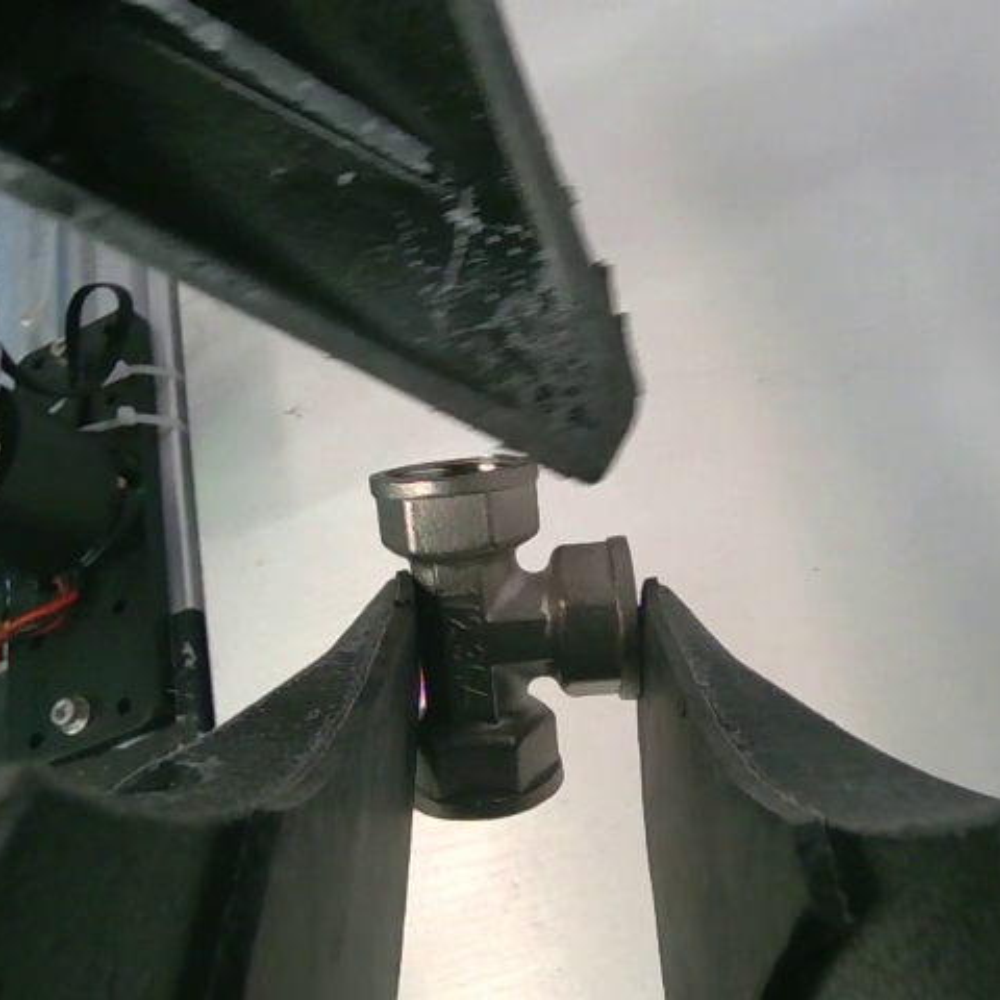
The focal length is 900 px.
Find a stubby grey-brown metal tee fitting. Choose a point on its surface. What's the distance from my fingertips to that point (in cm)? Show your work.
Where the fingertips would meet: at (535, 602), depth ≈ 14.9 cm
Stubby grey-brown metal tee fitting: at (521, 626), depth ≈ 13.4 cm
Ahead = object depth - fingertip depth = 13.4 - 14.9 = -1.5 cm
Right of the fingertips ≈ -0.2 cm
Down from the fingertips ≈ 0.2 cm
Distance = √(ahead² + right² + down²) = √((-1.5)² + (-0.2)² + 0.2²) = 1.5 cm
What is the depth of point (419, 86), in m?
0.098
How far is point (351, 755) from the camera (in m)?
0.083
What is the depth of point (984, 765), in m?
0.241
